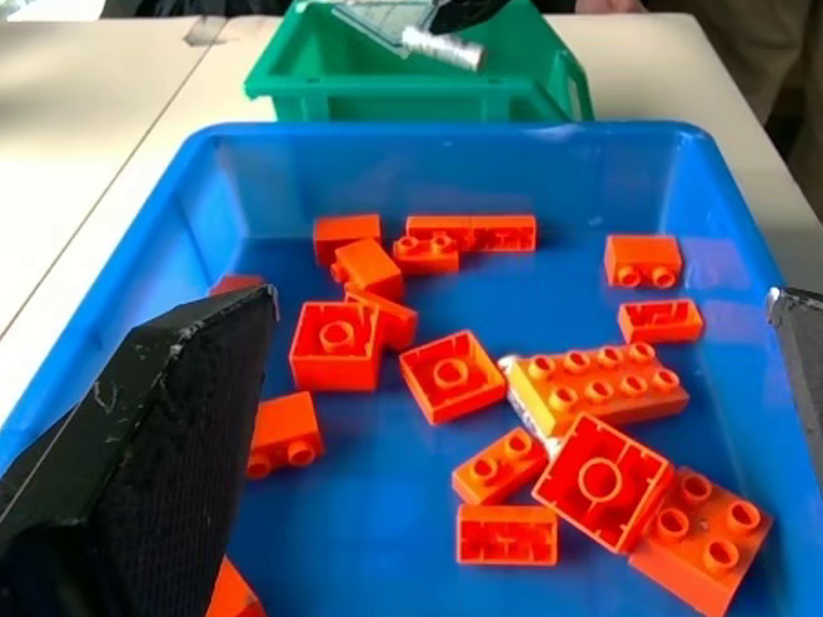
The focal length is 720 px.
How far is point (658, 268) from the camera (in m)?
0.308
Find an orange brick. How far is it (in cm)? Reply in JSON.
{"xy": [700, 545], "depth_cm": 20.2}
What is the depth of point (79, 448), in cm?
6.0
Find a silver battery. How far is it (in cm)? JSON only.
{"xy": [445, 48], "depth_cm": 37.8}
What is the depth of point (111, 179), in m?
0.406
